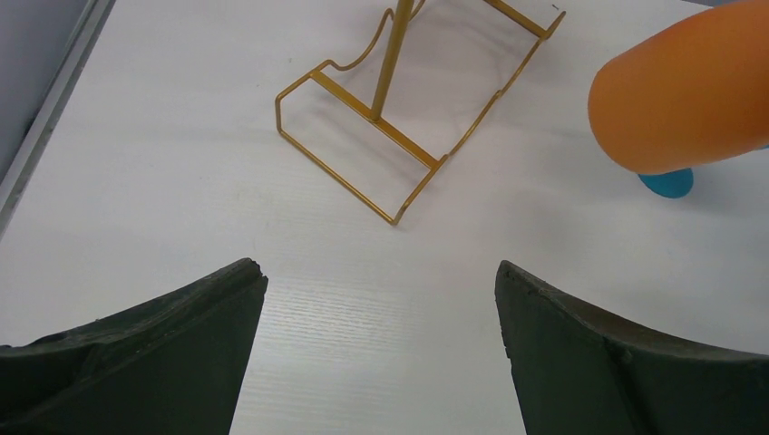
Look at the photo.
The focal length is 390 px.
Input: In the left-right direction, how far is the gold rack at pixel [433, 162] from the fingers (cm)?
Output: right: 4.3 centimeters
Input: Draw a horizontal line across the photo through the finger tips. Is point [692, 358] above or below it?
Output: below
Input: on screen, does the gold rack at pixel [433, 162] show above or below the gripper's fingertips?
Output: above
